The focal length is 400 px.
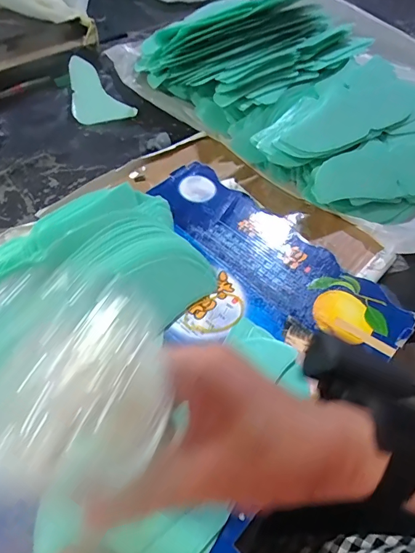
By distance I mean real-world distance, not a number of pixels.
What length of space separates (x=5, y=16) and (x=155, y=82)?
0.335 m

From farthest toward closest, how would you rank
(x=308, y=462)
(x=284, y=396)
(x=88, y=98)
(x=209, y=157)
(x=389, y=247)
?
(x=88, y=98)
(x=209, y=157)
(x=389, y=247)
(x=284, y=396)
(x=308, y=462)

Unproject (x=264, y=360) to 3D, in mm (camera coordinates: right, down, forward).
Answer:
(51, 75, 359)

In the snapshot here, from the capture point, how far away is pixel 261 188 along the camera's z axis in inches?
19.38

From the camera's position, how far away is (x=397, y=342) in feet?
1.233

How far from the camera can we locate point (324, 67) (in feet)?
1.769

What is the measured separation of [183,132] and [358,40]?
29.7 cm

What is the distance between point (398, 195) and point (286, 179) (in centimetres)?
13.2

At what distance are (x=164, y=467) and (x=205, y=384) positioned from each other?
42mm

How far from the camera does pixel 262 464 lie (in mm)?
192

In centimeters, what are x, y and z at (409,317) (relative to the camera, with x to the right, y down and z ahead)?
(19.7, 4.0, 39.2)

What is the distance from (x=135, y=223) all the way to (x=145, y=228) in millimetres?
11

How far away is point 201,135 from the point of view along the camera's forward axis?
535mm

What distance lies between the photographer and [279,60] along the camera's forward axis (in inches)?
20.58

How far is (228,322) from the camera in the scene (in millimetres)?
377

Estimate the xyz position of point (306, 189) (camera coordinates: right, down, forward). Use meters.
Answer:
(0.116, -0.101, 0.472)

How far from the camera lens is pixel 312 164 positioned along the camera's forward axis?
47.7cm

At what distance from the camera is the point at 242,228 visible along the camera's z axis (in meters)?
0.446

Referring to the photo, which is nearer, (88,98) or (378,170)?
(378,170)

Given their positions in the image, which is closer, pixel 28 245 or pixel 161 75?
pixel 28 245

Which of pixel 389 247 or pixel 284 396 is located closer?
pixel 284 396

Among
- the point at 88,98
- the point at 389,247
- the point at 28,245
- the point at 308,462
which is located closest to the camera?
the point at 308,462

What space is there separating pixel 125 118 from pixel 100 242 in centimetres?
27.2
